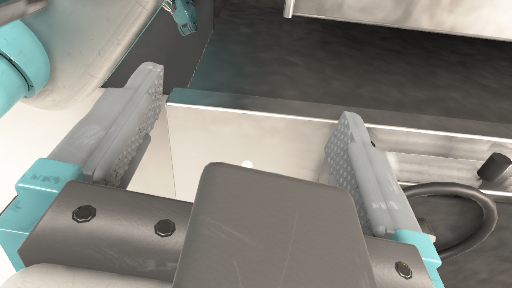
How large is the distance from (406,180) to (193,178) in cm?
47.4

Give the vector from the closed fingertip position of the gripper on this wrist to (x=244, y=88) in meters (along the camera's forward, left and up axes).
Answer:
(0.539, 0.025, 0.115)

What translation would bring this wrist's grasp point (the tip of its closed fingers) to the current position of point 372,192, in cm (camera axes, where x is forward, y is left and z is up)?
(-4.7, -4.7, -3.7)

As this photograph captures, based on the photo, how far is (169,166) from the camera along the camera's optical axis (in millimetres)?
1188

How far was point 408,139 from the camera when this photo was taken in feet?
2.020

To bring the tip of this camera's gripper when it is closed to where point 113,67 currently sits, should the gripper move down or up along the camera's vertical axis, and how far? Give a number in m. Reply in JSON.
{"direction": "up", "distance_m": 0.125}

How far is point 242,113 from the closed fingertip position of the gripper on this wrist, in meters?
0.434

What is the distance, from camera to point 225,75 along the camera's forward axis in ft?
2.419

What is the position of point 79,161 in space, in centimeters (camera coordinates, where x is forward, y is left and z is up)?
(8.6, 5.2, -0.5)

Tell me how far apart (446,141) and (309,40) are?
56.9cm

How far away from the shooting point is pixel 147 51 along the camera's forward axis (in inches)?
56.97

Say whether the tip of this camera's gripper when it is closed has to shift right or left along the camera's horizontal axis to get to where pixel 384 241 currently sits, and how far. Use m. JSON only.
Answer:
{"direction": "right", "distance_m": 0.038}

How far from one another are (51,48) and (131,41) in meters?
0.130

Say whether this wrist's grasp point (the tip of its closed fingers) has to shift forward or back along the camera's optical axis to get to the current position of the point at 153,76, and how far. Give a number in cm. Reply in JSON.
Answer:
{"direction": "back", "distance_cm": 2.5}

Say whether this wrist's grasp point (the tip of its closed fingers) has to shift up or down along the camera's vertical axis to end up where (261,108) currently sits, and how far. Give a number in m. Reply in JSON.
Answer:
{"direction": "up", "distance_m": 0.055}

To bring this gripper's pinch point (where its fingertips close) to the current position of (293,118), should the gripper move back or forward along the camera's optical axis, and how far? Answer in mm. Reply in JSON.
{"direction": "forward", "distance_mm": 435}

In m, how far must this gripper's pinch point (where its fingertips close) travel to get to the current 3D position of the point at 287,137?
0.471

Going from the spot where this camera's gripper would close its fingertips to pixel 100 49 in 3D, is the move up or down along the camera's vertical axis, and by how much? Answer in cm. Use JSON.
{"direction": "up", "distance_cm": 14.2}

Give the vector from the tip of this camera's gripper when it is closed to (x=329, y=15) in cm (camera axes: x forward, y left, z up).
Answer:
(34.3, -13.0, 20.4)

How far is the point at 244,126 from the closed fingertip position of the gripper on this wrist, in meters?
0.452
